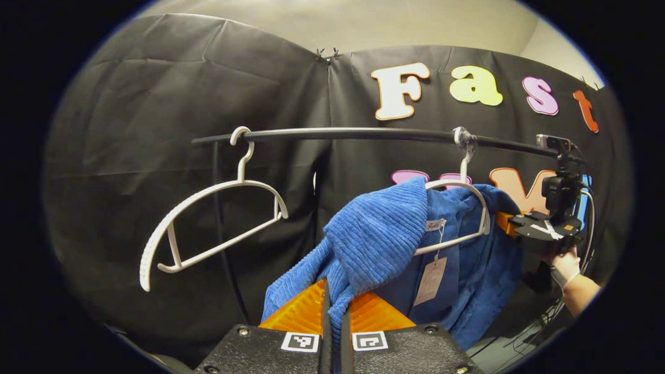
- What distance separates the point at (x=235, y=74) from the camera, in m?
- The depth is 0.536 meters.
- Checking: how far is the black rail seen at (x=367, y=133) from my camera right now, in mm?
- Depth: 250 millimeters.
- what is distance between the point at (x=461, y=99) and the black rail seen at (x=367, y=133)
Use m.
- approx 0.659 meters
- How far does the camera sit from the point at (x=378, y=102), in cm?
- Somewhere near 81.7 centimeters.
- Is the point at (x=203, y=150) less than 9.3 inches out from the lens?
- no
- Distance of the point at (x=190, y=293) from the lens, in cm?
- About 41.7 centimeters.
